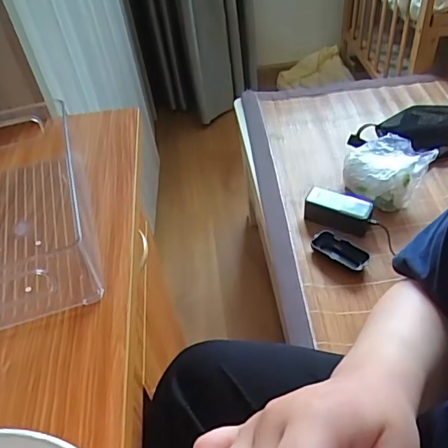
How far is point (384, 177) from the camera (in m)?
0.944
